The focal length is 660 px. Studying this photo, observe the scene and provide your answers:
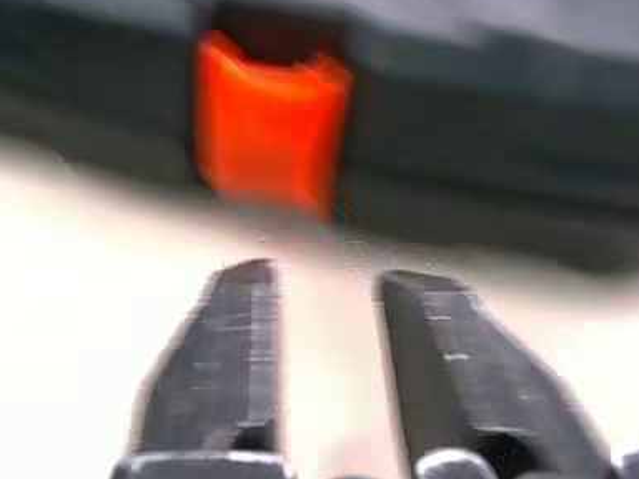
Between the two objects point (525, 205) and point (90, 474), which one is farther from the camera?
point (525, 205)

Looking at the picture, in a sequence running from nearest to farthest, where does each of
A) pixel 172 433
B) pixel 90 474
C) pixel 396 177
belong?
pixel 172 433
pixel 90 474
pixel 396 177

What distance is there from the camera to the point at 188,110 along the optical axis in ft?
0.528

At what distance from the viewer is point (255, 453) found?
0.066m

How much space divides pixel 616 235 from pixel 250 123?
97 millimetres

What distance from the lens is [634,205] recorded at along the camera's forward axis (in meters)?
0.167

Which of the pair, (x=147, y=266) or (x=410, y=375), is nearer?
(x=410, y=375)

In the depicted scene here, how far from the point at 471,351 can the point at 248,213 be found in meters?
0.116

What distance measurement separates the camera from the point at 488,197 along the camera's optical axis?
16.7cm

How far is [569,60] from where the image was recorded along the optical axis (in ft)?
0.491

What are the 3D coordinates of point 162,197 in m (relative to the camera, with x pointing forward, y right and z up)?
(0.186, -0.045, 0.012)

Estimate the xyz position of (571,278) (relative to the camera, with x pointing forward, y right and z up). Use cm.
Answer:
(18.4, 6.9, -1.1)

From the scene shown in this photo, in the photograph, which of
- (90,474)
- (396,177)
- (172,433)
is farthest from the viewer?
(396,177)

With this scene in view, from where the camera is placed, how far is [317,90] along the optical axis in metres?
0.150

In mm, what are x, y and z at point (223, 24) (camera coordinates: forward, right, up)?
(152, -22, 49)

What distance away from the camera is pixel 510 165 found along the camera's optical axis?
0.162 metres

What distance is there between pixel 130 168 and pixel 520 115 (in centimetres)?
10.2

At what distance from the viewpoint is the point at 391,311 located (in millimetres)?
93

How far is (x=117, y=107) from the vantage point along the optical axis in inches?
6.52

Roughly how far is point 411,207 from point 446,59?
39mm

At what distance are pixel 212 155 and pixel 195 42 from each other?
0.094 ft

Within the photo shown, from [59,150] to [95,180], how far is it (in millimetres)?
13

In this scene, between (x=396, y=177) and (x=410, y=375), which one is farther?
(x=396, y=177)
